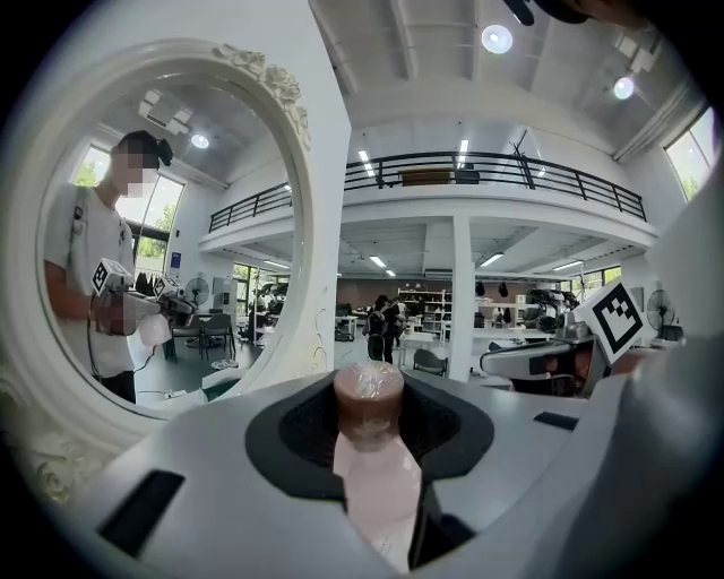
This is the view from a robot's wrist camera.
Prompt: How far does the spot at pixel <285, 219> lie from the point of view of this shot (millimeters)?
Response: Close to 3021 mm.

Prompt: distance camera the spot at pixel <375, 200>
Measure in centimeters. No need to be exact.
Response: The camera is 238 cm from the spot at pixel <375, 200>.

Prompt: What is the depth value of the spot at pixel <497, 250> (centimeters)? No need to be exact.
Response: It's 332 cm away.

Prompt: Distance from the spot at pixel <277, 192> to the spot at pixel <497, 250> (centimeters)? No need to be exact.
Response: Looks like 519 cm.

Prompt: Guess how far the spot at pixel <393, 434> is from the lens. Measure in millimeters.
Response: About 90 mm.

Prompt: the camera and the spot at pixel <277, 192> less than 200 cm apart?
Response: no

